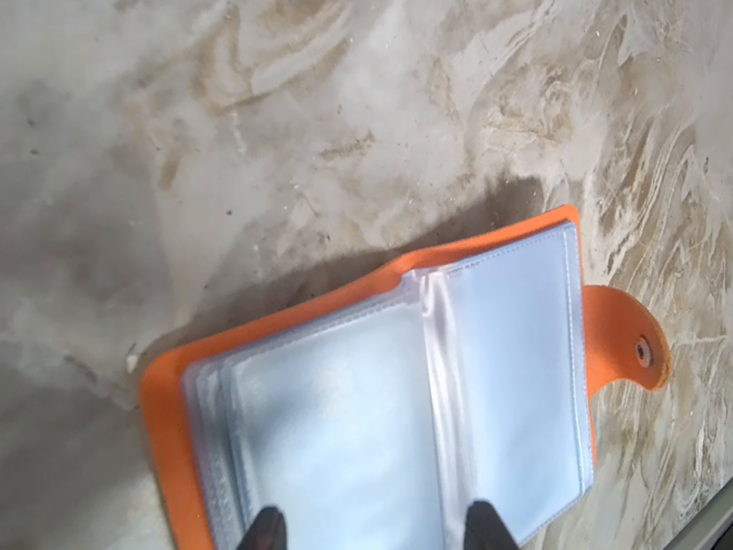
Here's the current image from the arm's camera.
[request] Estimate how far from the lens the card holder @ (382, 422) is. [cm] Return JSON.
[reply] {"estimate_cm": 12.8}
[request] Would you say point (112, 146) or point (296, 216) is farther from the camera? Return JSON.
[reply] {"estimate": "point (296, 216)"}
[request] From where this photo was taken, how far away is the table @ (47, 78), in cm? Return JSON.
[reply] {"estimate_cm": 9.3}
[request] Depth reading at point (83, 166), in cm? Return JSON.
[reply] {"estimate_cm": 9.8}
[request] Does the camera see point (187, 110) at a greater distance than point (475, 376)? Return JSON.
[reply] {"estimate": false}
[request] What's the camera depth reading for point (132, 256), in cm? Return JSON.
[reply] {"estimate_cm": 10.6}
